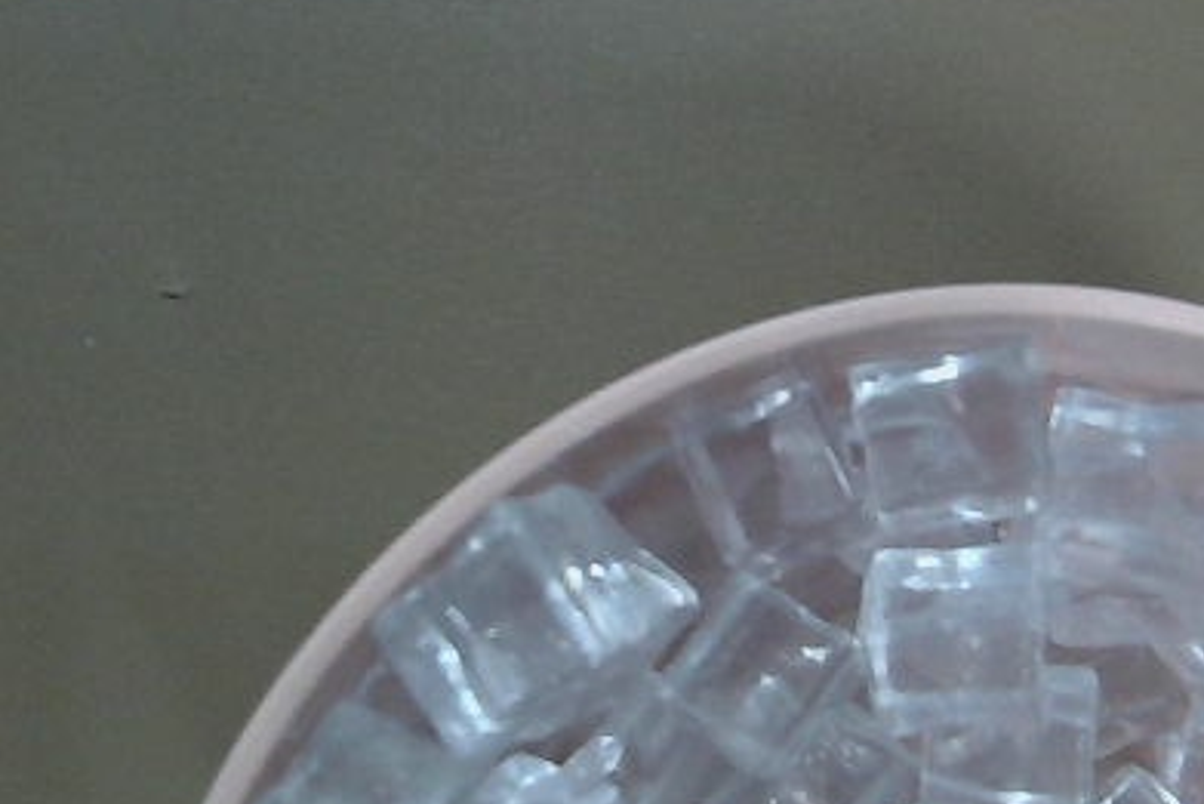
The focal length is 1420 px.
I'd like to know the width of the ice located at (x=509, y=645).
1) 3.4 cm
2) 5.7 cm
=> 1) 3.4 cm
Could you estimate how far the ice located at (x=509, y=645) is from the camera?
1) 5.9 cm
2) 3.5 cm
3) 16.6 cm
4) 9.8 cm
=> 3) 16.6 cm
